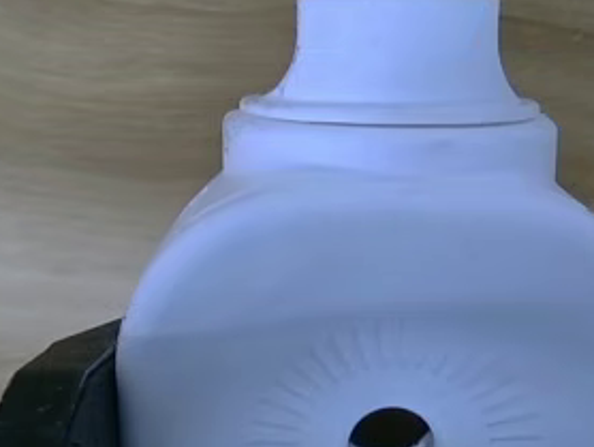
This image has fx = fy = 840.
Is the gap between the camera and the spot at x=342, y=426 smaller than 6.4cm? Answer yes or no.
no

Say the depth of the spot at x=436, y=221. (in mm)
about 76mm

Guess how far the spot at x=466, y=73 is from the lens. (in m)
about 0.078m

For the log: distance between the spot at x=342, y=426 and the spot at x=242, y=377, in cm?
about 1.1cm

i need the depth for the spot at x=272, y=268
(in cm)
about 7.8cm

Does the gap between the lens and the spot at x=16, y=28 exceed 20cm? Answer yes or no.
no

